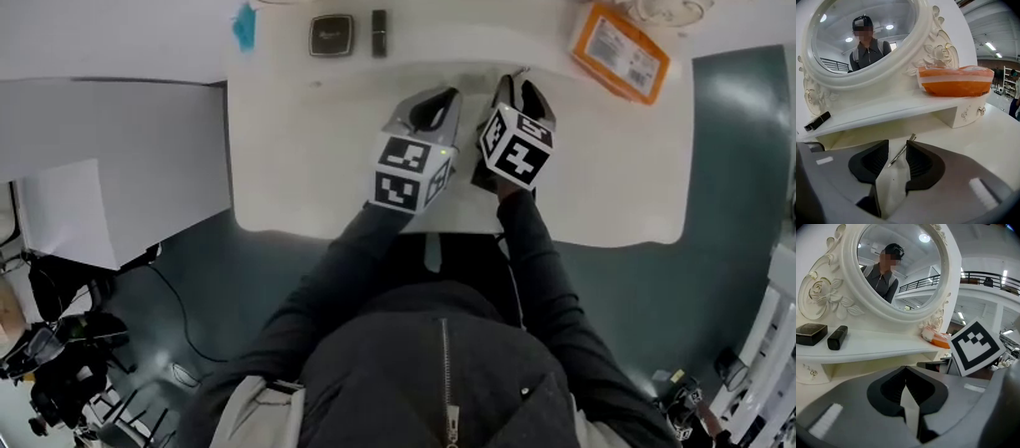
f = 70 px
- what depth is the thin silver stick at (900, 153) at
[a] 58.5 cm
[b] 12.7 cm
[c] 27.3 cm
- b
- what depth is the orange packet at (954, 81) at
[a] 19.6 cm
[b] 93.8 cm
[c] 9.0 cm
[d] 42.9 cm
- c
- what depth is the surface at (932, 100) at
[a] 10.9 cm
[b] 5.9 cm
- a
